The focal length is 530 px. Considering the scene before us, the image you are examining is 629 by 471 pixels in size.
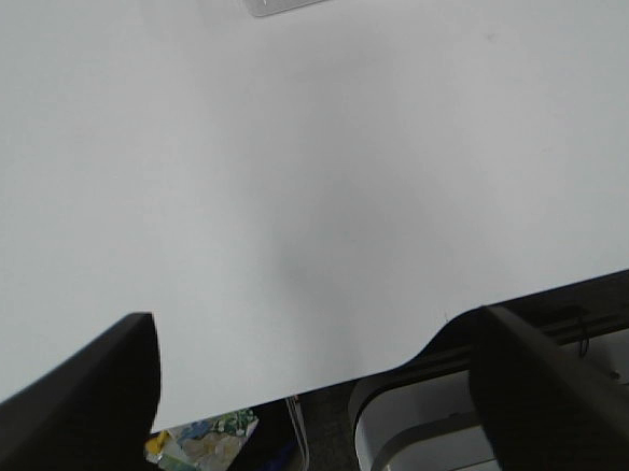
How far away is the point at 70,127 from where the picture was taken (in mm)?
351

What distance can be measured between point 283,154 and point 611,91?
22.3cm

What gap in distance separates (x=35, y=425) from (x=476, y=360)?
86 millimetres

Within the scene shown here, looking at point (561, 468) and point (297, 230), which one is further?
point (297, 230)

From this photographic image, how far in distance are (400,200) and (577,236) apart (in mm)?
119

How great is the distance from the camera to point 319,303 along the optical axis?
0.350m

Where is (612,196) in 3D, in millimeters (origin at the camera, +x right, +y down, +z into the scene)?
(197, -26, 354)

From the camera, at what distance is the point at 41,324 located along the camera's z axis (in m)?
0.348

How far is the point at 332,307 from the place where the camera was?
35.0cm

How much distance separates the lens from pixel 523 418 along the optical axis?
0.322ft

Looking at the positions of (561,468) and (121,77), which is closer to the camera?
(561,468)

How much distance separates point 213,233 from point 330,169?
8.8 centimetres

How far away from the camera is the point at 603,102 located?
1.166ft

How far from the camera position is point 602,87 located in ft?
1.166

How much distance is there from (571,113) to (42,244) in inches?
14.15

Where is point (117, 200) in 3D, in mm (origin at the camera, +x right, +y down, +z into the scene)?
(-129, -23, 350)

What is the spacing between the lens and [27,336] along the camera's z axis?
34.7cm

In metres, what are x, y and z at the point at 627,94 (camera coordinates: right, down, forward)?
(0.210, -0.095, 0.356)

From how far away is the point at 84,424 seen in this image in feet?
0.280

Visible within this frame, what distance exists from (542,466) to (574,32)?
34.5cm
